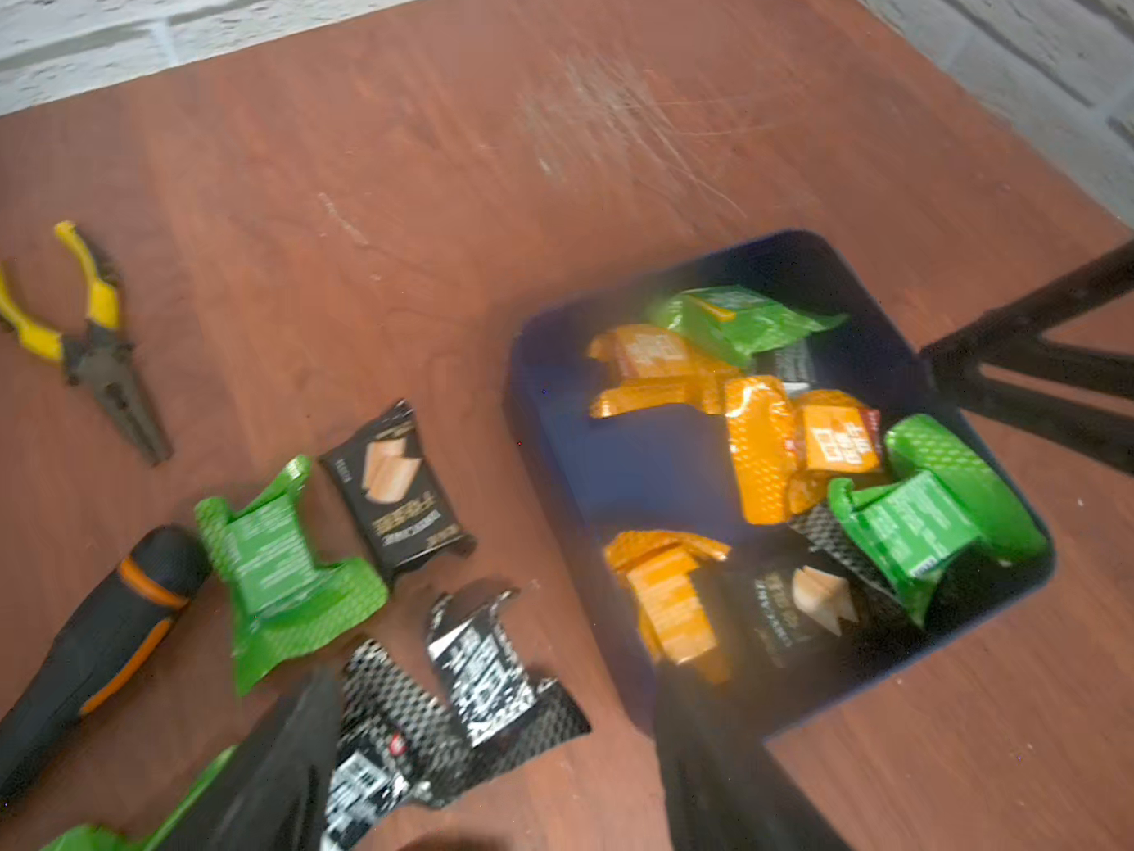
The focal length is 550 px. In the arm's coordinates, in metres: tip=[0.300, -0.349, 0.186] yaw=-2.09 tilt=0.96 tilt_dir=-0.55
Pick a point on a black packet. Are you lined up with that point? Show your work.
Black packet: pixel (377, 467)
Spot straight below the gripper: (482, 690)
Error right in the picture: about -0.054 m
Error up in the picture: about 0.092 m
Picture right, in the arm's axes = (cos(yaw), sin(yaw)) = (cos(-2.09), sin(-2.09)) = (-0.496, -0.868)
Picture up, in the arm's axes = (-sin(yaw), cos(yaw)) = (0.868, -0.496)
Move = error right * picture right + error up * picture up = -0.054 * (-0.496, -0.868) + 0.092 * (0.868, -0.496) = (0.107, 0.001) m
Goal = tip + move = (0.300, -0.349) + (0.107, 0.001) = (0.407, -0.348) m
Distance to move = sqrt(0.107^2 + 0.001^2) = 0.107 m
Lined up (within 0.02 m)? 0.107 >= 0.02, so no
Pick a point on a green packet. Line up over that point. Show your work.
Green packet: pixel (301, 603)
Spot straight below the gripper: (482, 690)
Error right in the picture: about -0.080 m
Error up in the picture: about 0.031 m
Picture right, in the arm's axes = (cos(yaw), sin(yaw)) = (cos(-2.09), sin(-2.09)) = (-0.496, -0.868)
Picture up, in the arm's axes = (-sin(yaw), cos(yaw)) = (0.868, -0.496)
Move = error right * picture right + error up * picture up = -0.080 * (-0.496, -0.868) + 0.031 * (0.868, -0.496) = (0.067, 0.054) m
Goal = tip + move = (0.300, -0.349) + (0.067, 0.054) = (0.367, -0.295) m
Distance to move = sqrt(0.067^2 + 0.054^2) = 0.086 m
Lined up to begin with (within 0.02 m)? 0.086 >= 0.02, so no
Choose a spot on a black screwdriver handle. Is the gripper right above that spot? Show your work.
Black screwdriver handle: pixel (115, 627)
Spot straight below the gripper: (482, 690)
Error right in the picture: about -0.149 m
Error up in the picture: about 0.021 m
Picture right, in the arm's axes = (cos(yaw), sin(yaw)) = (cos(-2.09), sin(-2.09)) = (-0.496, -0.868)
Picture up, in the arm's axes = (-sin(yaw), cos(yaw)) = (0.868, -0.496)
Move = error right * picture right + error up * picture up = -0.149 * (-0.496, -0.868) + 0.021 * (0.868, -0.496) = (0.092, 0.119) m
Goal = tip + move = (0.300, -0.349) + (0.092, 0.119) = (0.392, -0.230) m
Distance to move = sqrt(0.092^2 + 0.119^2) = 0.150 m
Lined up (within 0.02 m)? 0.150 >= 0.02, so no
